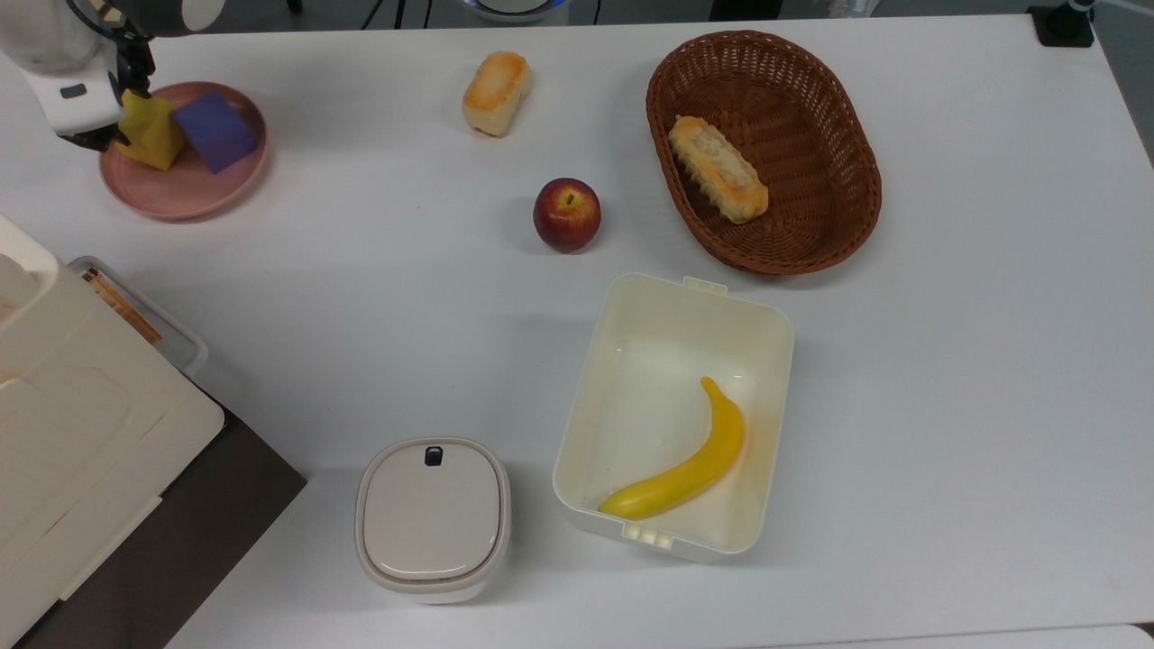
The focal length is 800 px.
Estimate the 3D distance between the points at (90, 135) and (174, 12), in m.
0.258
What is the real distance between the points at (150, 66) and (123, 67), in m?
0.096
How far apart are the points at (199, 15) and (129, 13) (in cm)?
5.6
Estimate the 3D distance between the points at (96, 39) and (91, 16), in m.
0.020
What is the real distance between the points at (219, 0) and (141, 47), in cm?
22.4
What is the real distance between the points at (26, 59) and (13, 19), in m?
0.074
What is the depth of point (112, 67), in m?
0.770
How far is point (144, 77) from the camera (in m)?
0.923
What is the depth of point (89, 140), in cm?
86.4
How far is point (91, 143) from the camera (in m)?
0.870
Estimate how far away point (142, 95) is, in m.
0.944
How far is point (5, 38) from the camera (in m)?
0.665
